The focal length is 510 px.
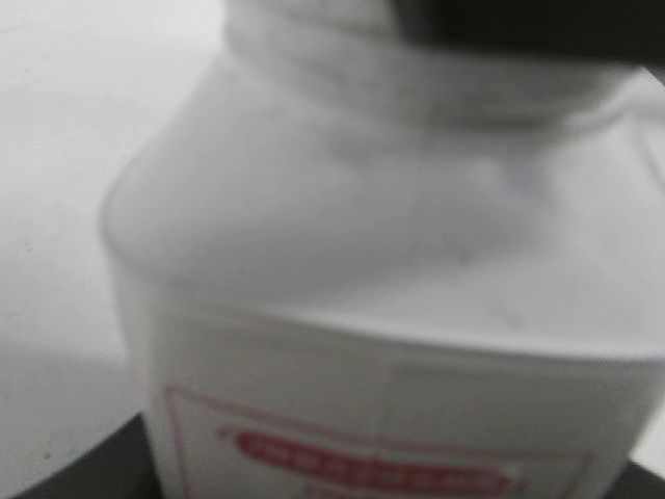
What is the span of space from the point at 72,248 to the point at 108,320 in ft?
0.119

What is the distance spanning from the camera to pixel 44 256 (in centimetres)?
18.2

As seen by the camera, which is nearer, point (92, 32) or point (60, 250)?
point (60, 250)

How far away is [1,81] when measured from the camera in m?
0.251

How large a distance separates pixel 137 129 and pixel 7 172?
6.0 cm

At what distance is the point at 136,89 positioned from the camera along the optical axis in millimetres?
270

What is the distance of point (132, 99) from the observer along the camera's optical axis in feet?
0.864

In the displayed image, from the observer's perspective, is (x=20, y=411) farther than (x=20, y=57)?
No

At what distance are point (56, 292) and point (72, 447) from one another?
0.182 feet

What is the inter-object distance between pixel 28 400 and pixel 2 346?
2.2cm

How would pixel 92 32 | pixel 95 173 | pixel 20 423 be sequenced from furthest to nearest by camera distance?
pixel 92 32 → pixel 95 173 → pixel 20 423

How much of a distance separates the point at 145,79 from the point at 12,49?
0.071 meters

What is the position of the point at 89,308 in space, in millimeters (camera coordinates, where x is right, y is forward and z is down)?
(-81, 170, 24)

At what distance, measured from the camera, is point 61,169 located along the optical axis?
0.707 ft

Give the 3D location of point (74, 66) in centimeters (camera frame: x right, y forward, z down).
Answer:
(-13.9, 27.4, -9.0)

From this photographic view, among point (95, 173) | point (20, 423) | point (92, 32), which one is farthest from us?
point (92, 32)

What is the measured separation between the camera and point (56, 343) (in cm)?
15.9

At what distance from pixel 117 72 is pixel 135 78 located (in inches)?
0.41

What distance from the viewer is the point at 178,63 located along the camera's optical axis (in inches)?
11.78

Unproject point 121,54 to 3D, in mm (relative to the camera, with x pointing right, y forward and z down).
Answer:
(-122, 291, -102)

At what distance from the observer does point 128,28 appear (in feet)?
1.032

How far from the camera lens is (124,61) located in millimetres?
287

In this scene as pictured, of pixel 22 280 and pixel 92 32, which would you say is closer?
pixel 22 280
